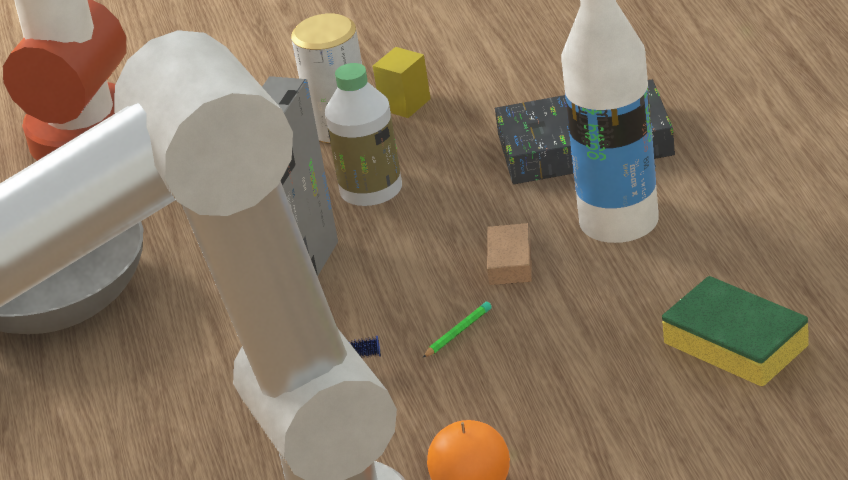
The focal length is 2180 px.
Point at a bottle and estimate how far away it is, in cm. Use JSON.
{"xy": [362, 139], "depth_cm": 210.6}
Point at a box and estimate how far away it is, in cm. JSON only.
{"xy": [509, 254], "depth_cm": 202.3}
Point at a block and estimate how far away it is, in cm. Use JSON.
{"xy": [402, 81], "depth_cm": 224.4}
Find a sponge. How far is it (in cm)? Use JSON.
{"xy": [735, 330], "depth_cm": 187.4}
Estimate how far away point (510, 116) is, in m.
2.19
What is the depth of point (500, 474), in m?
1.77
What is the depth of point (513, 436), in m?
1.85
